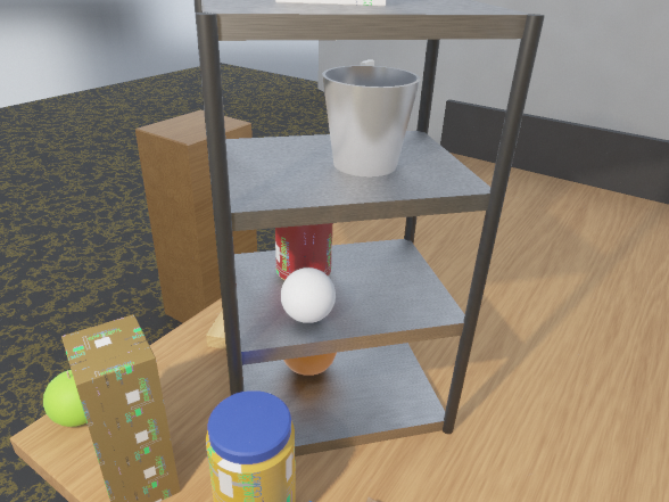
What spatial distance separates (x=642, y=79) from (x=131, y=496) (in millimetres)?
2745

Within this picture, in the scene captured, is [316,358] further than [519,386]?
No

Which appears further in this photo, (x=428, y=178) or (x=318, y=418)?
(x=318, y=418)

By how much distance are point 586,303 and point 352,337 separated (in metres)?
0.539

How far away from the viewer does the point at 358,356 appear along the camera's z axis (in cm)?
72.7

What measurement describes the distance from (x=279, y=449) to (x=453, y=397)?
0.790ft

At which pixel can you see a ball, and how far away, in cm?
(307, 295), 51.5 cm

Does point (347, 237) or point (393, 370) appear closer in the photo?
point (393, 370)

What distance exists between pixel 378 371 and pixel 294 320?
20.3cm

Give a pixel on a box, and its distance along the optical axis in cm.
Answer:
(124, 413), 47.2 cm

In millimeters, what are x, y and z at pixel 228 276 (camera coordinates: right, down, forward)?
(-92, 22, 452)

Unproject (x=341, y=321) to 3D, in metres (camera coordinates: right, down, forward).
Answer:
(0.008, 0.074, 0.553)

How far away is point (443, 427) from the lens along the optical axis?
0.641 m

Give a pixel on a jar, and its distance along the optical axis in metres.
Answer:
(252,459), 0.444 metres

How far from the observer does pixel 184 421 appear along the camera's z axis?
641 mm

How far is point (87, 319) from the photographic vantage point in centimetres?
209.9

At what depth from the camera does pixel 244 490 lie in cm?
45.9

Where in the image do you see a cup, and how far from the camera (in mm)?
[368, 116], 466 mm

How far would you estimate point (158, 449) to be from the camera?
514 millimetres

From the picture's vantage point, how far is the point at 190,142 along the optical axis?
1646mm

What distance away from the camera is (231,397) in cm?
49.3
